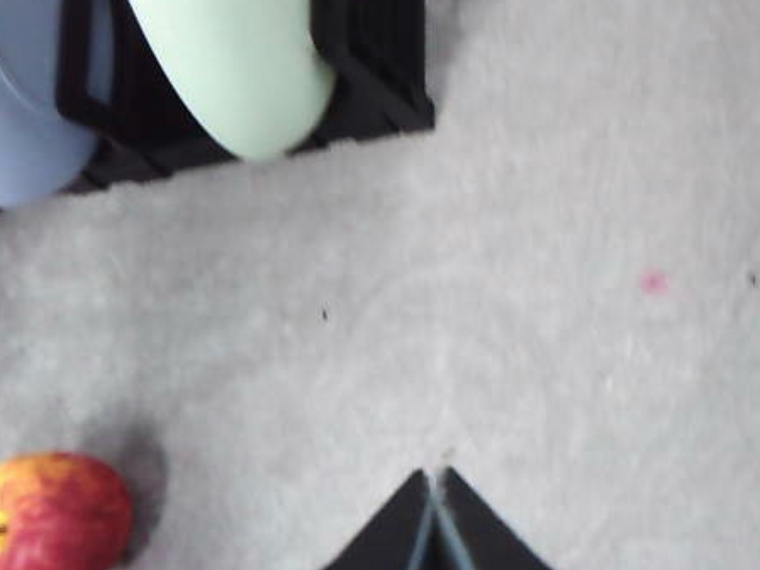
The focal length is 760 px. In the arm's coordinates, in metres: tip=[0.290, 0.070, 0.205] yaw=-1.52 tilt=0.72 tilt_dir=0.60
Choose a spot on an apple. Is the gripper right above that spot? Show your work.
Apple: at (46, 526)
Going straight down, the gripper lands at: (635, 505)
Offset right in the picture ≈ -0.266 m
Offset up in the picture ≈ -0.012 m
Picture right, in the arm's axes = (cos(yaw), sin(yaw)) = (cos(-1.52), sin(-1.52)) = (0.051, -0.999)
Picture up, in the arm's axes = (-sin(yaw), cos(yaw)) = (0.999, 0.051)
Move = offset right × picture right + offset up × picture up = -0.266 × (0.051, -0.999) + (-0.012) × (0.999, 0.051) = (-0.026, 0.265) m
Target = tip + move = (0.290, 0.070) + (-0.026, 0.265) = (0.264, 0.335) m
Length of the move = √((-0.026)² + 0.265²) = 0.266 m
Lined up (within 0.02 m)? 0.266 ≥ 0.02, so no
